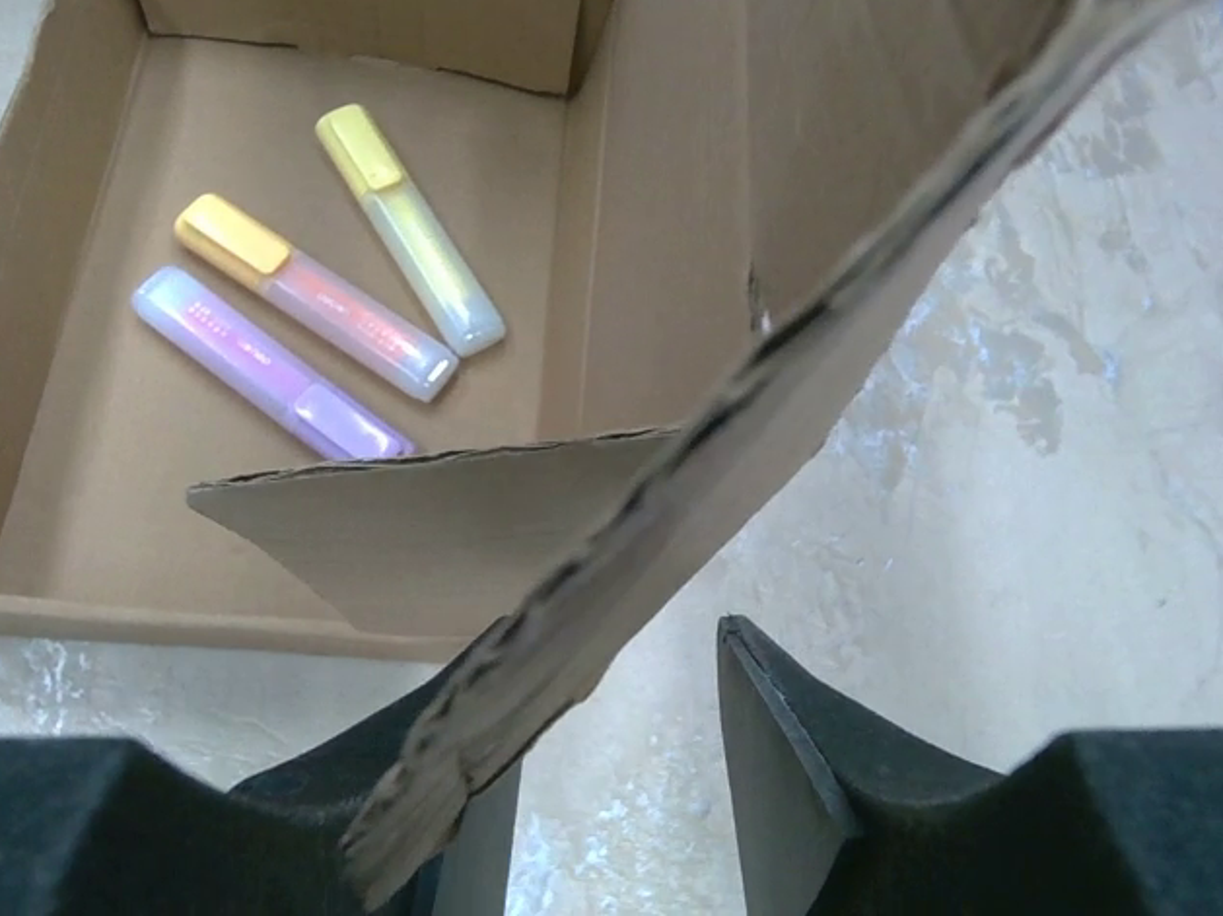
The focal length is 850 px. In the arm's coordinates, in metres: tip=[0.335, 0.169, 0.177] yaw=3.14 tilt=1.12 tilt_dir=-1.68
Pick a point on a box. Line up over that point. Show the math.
Box: at (39, 467)
Spot straight below the gripper: (531, 666)
Gap right in the picture ≈ -0.173 m
Gap up in the picture ≈ 0.065 m
Picture right, in the arm's axes = (cos(yaw), sin(yaw)) = (cos(3.14), sin(3.14)) = (-1.000, 0.002)
Picture up, in the arm's axes = (-sin(yaw), cos(yaw)) = (-0.002, -1.000)
Move = gap right · picture right + gap up · picture up = -0.173 · (-1.000, 0.002) + 0.065 · (-0.002, -1.000) = (0.173, -0.065) m
Target = tip + move = (0.335, 0.169) + (0.173, -0.065) = (0.508, 0.104) m
Length of the move = √(0.173² + (-0.065)²) = 0.185 m
Lined up before moving (within 0.02 m)? 0.185 ≥ 0.02, so no
